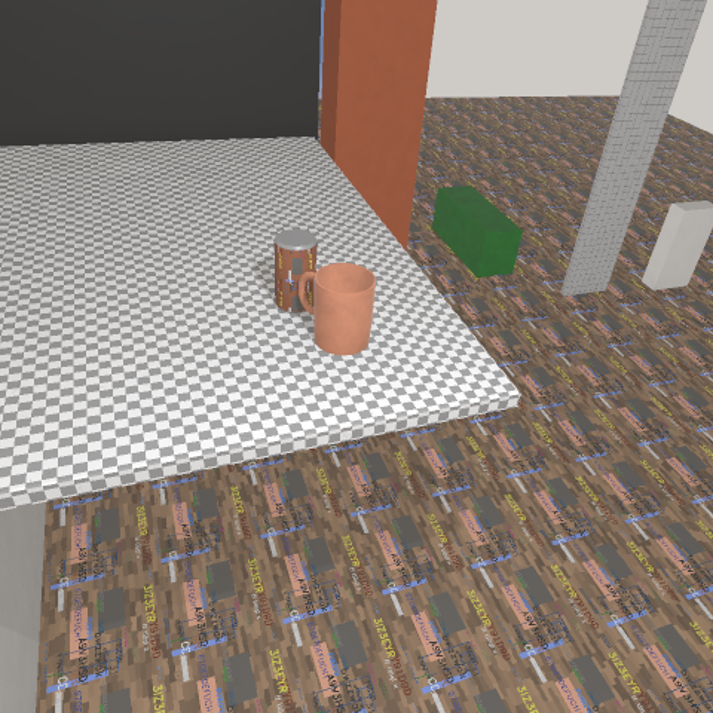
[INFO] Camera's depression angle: 37°
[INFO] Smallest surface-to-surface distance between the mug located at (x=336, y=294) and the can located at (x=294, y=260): 0.4 inches
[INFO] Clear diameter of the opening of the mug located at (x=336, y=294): 3.3 inches
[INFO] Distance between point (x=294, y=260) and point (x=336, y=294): 4.8 inches
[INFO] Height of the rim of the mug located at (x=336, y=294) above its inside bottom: 4.1 inches
